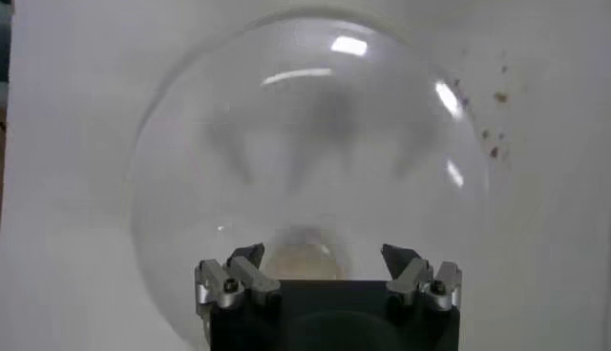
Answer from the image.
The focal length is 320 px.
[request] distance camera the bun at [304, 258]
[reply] It's roughly 29.5 cm from the lens.
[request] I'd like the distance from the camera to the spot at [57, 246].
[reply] The camera is 26.6 cm from the spot at [57, 246].
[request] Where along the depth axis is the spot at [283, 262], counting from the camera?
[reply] About 29.1 cm.
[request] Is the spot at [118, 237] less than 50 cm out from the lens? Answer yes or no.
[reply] Yes.
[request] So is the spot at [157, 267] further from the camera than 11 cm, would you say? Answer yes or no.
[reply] Yes.
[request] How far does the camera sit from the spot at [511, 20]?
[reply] 32.3 cm or so.
